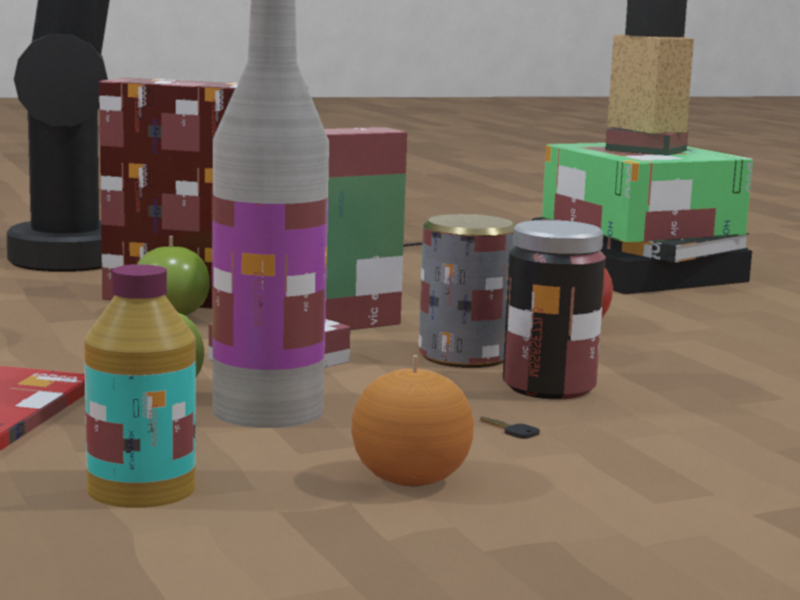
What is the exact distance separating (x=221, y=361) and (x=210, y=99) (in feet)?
1.154

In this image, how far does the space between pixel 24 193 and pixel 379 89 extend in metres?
1.859

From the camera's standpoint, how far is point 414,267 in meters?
1.435

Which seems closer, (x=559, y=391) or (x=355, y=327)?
(x=559, y=391)

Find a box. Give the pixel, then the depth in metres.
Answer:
[645, 142], 1.390 metres

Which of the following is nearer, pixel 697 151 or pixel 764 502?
pixel 764 502

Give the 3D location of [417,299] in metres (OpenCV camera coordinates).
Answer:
(0.016, 0.000, 1.289)

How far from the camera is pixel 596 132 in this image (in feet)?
9.429

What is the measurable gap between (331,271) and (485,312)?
0.157 metres

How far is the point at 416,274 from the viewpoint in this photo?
1.400 m

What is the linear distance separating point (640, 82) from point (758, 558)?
75.2 cm

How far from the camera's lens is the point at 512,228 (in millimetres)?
1056

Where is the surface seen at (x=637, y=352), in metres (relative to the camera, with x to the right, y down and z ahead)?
(0.196, 0.043, 1.126)

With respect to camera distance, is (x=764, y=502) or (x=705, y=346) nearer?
(x=764, y=502)

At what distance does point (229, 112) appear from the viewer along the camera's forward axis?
88.0cm

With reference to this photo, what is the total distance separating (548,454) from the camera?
87.1 cm

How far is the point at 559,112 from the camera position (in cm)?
331.4

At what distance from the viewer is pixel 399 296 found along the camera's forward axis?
3.886ft
